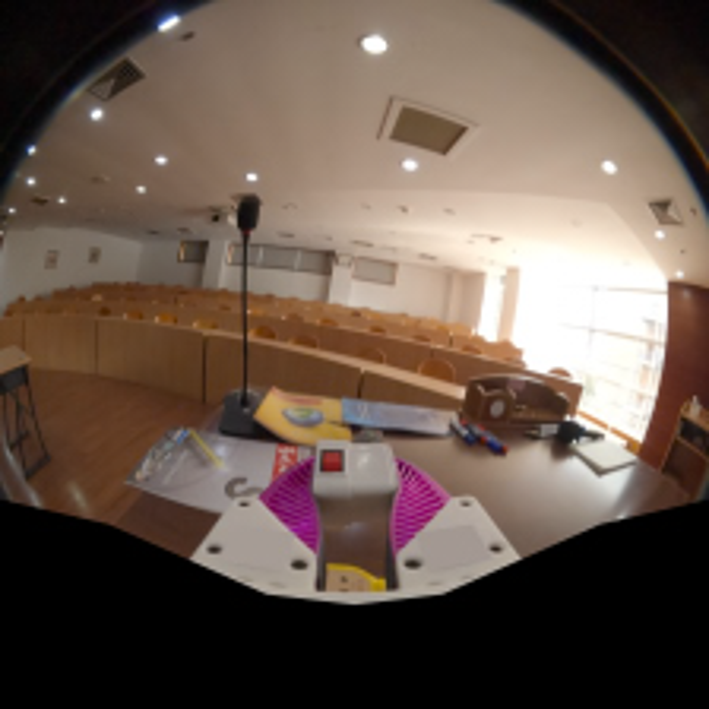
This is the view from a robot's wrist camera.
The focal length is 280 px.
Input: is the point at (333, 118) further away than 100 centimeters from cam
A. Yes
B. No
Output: A
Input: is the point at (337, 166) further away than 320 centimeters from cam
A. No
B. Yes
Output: A
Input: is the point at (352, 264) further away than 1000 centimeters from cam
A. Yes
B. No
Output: B
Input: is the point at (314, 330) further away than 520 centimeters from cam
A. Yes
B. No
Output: B
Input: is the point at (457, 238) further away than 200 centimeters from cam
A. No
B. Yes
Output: B
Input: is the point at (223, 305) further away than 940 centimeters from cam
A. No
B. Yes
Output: A
